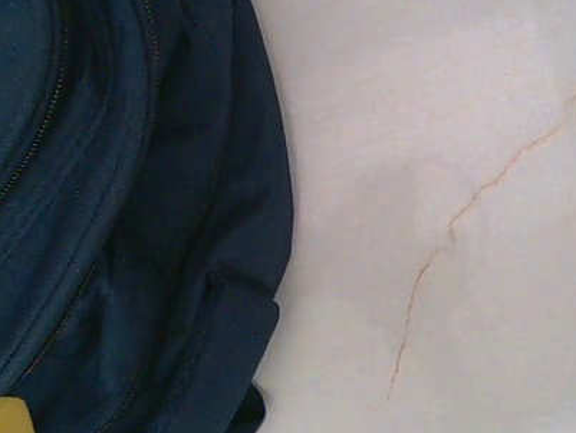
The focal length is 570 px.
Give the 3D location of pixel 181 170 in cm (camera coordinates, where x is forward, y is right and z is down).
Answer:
(22.0, -4.1, -1.8)

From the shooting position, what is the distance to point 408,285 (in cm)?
25.8

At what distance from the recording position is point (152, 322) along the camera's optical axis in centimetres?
21.8

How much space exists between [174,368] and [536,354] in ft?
0.52

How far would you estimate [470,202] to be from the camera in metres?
0.25

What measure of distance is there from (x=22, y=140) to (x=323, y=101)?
0.13 m

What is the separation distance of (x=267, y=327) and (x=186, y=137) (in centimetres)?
8.5

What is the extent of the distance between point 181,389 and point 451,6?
0.20 m

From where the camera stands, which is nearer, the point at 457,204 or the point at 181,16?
the point at 181,16

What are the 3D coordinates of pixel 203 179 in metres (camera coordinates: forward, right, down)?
(0.227, -0.034, -0.015)

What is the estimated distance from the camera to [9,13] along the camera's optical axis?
6.80 inches

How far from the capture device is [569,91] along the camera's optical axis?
0.24m

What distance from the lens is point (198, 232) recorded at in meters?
0.24

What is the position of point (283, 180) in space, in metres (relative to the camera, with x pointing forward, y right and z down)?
(0.247, -0.002, -0.016)

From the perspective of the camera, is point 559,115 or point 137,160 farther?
point 559,115

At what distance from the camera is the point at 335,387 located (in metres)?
0.27

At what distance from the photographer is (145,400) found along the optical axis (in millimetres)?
217

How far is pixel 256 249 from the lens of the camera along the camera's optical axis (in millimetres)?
236

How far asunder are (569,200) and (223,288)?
0.510 feet

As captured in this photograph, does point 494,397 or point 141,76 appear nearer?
point 141,76

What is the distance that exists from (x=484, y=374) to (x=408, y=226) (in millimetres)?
77
